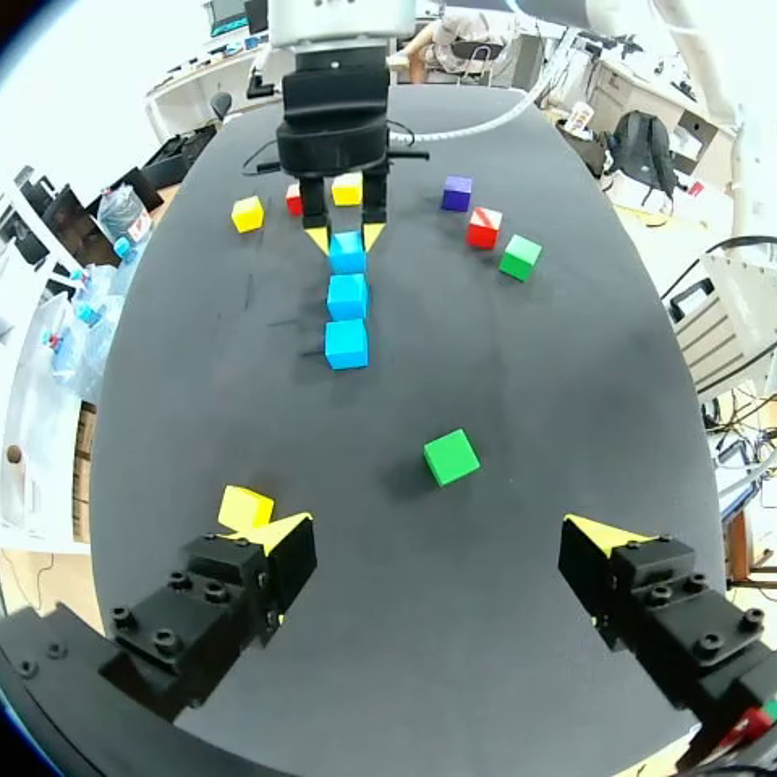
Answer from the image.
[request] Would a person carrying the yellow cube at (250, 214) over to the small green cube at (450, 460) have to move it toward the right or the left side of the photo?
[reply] right
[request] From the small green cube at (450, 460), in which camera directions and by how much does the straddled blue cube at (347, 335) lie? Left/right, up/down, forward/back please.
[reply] 3.1 in left, 3.6 in up, 1.1 in forward
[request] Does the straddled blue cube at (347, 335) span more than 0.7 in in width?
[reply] yep
